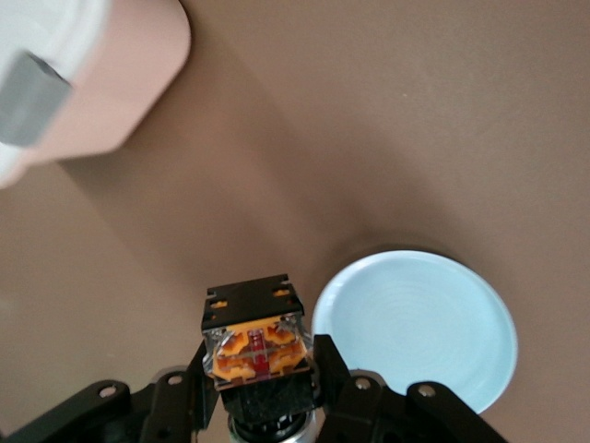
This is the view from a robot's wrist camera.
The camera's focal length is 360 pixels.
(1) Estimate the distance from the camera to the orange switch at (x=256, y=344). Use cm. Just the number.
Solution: 11.2
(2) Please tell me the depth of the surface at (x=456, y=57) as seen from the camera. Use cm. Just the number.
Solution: 29.1
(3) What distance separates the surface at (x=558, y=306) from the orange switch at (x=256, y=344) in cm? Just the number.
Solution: 31.4
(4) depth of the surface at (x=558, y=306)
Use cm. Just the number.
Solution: 30.9
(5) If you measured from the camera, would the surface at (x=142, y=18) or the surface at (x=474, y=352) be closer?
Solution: surface at (x=142, y=18)
